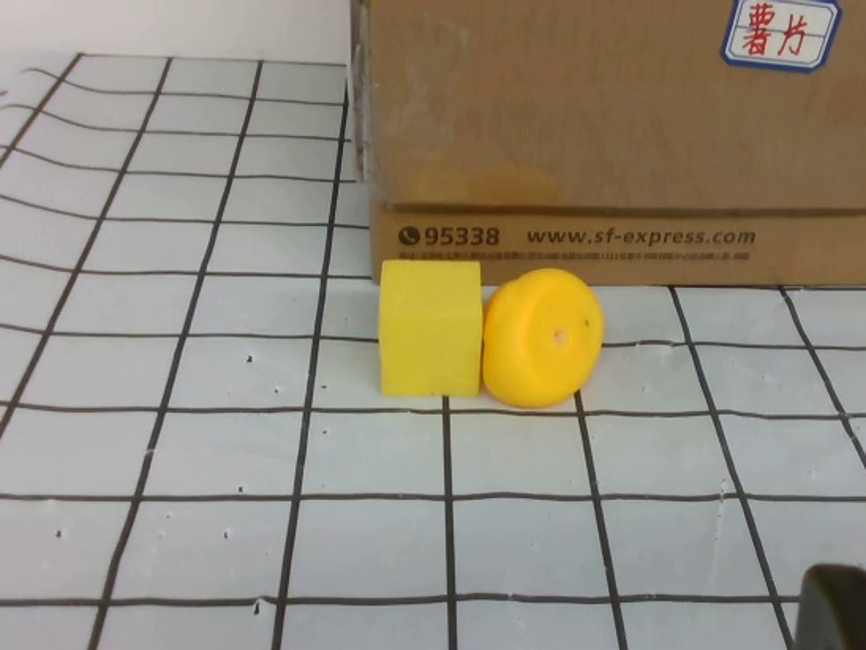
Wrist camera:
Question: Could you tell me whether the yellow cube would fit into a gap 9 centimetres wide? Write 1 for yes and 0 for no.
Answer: 1

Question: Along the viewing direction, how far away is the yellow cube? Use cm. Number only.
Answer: 33

